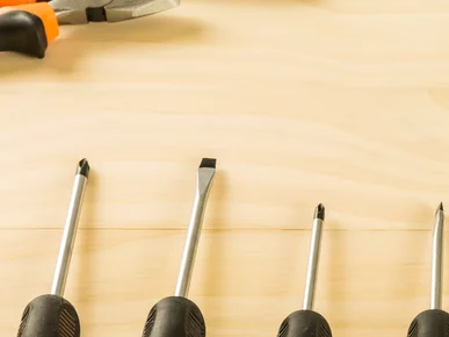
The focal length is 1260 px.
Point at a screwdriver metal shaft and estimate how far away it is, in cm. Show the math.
Location: (195, 226)
Endpoints: (180, 296), (209, 158)
Size in the image = sqrt((209 - 180)^2 + (296 - 158)^2) = 141 px
True size ≈ 7.5 cm
Distance from the camera = focal length * true size / size in the image = 1260 * 7.5 / 141 = 67.0 cm
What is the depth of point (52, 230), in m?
0.68
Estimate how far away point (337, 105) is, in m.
0.73
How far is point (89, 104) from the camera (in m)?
0.73
